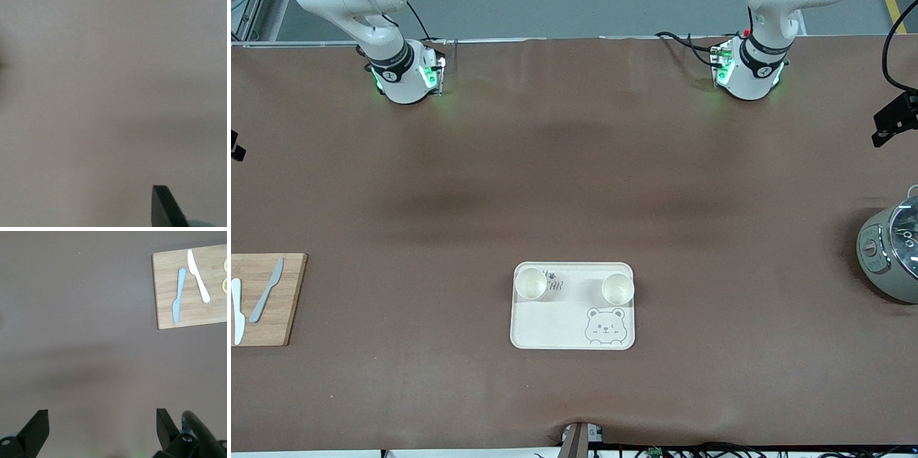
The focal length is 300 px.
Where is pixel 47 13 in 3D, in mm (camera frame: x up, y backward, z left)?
(209, -595, 138)

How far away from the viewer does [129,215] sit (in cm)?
71.0

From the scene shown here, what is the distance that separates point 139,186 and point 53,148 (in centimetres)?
21.1

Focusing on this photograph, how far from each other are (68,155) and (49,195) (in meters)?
0.109

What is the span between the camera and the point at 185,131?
0.670 m

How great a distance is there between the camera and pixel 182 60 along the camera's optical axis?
0.634m

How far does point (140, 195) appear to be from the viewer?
700 mm

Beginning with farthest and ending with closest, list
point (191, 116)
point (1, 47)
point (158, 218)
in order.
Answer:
point (191, 116) → point (1, 47) → point (158, 218)

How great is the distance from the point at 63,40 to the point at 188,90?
0.286 meters

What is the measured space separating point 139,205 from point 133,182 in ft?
0.190

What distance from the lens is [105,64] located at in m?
0.627

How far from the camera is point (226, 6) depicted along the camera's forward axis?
61.3 cm

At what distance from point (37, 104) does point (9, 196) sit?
23.1 cm

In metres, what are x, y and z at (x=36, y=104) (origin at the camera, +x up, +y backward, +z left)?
(0.019, -0.639, 0.169)

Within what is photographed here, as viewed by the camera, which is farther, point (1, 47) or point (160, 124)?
point (160, 124)

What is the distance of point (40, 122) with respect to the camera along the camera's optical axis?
0.648 metres

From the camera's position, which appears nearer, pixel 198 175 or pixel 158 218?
pixel 158 218

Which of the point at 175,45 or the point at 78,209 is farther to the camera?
the point at 78,209

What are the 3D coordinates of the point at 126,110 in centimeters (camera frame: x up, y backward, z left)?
(0.7, -65.2, -2.8)

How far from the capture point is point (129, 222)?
71.4 centimetres

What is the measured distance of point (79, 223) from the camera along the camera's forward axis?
710 mm

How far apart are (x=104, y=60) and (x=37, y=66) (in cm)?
14.5

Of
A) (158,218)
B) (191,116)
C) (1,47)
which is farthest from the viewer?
(191,116)
